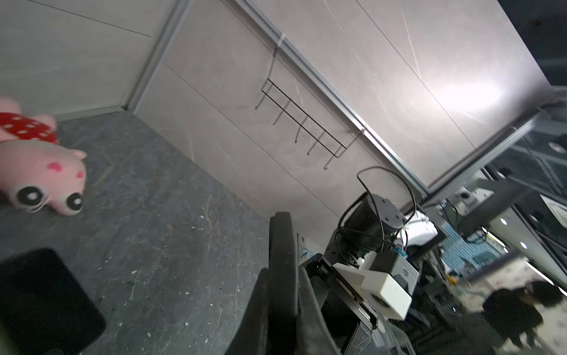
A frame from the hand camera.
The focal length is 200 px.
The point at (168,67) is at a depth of 65.4 centimeters.
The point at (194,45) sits 63.0 centimeters from the camera.
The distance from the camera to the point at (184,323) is 36.3 centimeters.
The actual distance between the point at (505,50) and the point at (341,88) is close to 48.3 centimeters.
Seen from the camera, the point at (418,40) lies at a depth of 59.1 centimeters.
